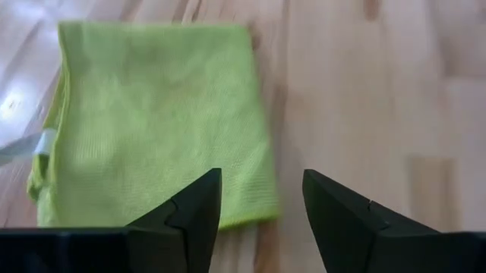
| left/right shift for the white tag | 16.3 cm to the left |
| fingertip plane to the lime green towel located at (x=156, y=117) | 7.2 cm |
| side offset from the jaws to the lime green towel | 7.3 cm to the left |
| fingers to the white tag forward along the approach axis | 6.6 cm |
